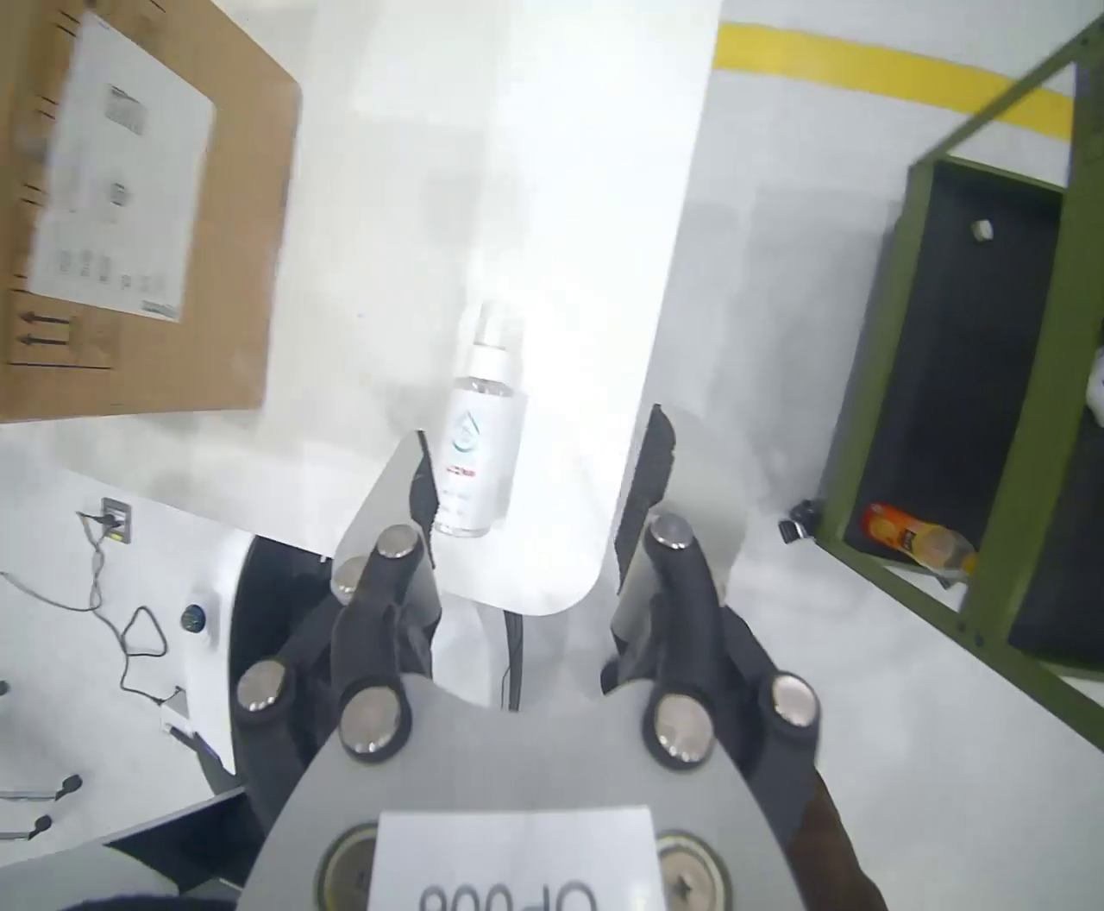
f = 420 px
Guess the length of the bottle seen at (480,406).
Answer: I'd say 13.7 cm.
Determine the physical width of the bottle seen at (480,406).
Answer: I'd say 3.7 cm.
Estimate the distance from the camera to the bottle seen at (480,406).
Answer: Around 24.1 cm.
